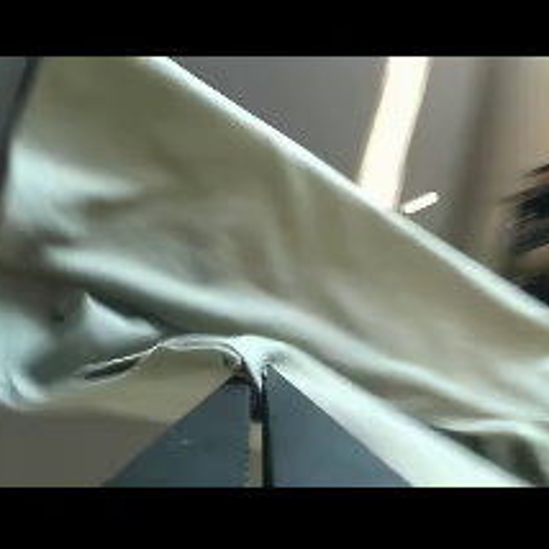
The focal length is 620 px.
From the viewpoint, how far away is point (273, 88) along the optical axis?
0.390 metres

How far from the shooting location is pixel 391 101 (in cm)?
45.3

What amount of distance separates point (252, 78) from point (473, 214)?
23.1 cm

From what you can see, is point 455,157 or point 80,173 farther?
point 455,157

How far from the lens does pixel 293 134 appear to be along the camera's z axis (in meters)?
0.397

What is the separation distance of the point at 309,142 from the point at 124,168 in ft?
0.450

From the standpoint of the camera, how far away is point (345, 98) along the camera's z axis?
42.6 centimetres

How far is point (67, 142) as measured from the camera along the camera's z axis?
0.301 m

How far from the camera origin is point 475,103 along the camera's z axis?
51.3cm

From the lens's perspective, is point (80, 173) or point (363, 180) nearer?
point (80, 173)

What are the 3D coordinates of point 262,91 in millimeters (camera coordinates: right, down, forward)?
(-7, -113, 382)

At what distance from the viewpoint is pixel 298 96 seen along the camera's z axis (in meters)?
0.403

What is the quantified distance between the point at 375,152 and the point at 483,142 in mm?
130

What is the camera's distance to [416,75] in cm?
46.9

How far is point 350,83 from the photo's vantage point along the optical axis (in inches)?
17.10

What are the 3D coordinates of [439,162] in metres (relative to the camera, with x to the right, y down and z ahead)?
(0.129, -0.087, 0.486)

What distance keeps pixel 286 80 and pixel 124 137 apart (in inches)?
5.06

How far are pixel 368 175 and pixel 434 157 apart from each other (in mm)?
76

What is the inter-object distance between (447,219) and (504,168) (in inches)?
3.65

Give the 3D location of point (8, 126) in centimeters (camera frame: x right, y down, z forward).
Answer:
(-12.4, -6.9, 28.4)
